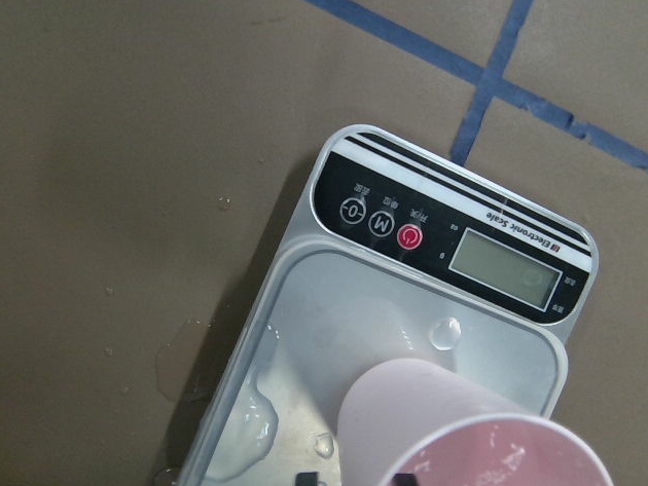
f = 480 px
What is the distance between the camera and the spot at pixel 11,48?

About 0.211 m.

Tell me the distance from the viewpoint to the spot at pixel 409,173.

About 0.218 m.

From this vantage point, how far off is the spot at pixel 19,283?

About 0.220 m.

